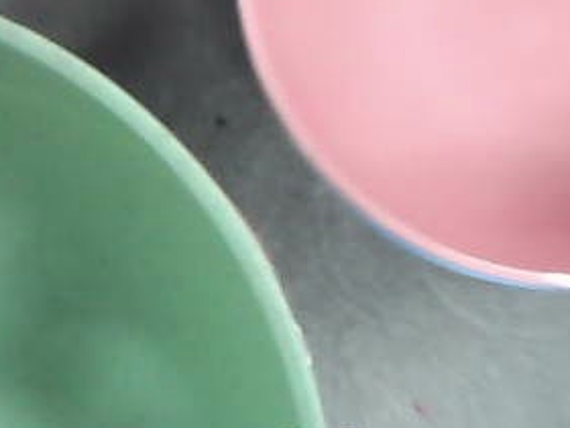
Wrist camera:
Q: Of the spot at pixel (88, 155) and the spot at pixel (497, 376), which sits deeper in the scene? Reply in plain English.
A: The spot at pixel (497, 376).
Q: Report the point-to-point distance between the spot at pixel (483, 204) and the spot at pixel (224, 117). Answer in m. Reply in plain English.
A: I'd say 0.101 m.
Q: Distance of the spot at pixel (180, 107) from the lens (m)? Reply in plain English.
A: About 0.316 m from the camera.
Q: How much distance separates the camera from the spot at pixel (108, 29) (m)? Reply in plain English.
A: The depth is 0.324 m.
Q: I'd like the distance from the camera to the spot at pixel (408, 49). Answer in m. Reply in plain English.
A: I'd estimate 0.283 m.
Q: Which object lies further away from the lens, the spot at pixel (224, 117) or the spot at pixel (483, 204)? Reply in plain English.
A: The farther one is the spot at pixel (224, 117).
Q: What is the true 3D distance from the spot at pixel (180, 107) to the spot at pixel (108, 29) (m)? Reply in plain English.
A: About 0.037 m.
